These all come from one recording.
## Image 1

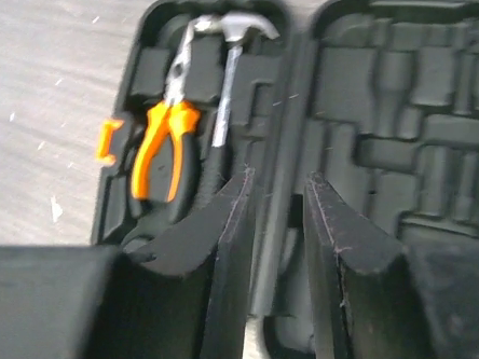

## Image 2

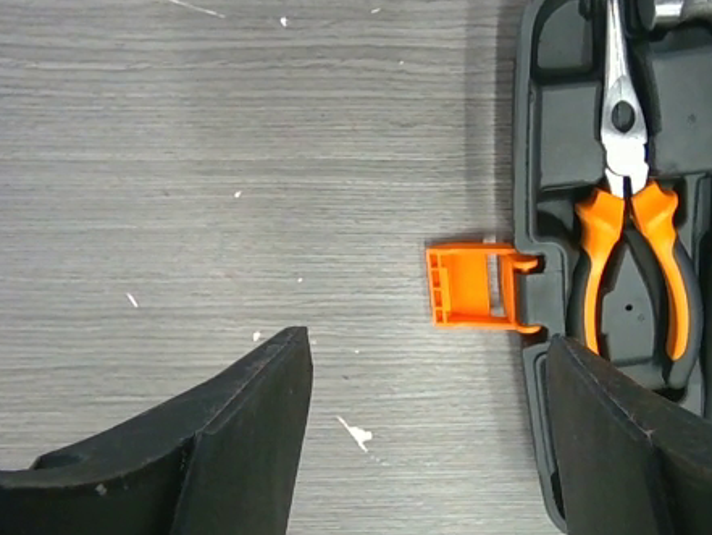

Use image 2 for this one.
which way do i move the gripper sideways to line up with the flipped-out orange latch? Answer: right
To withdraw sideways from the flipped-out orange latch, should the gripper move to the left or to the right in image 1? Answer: right
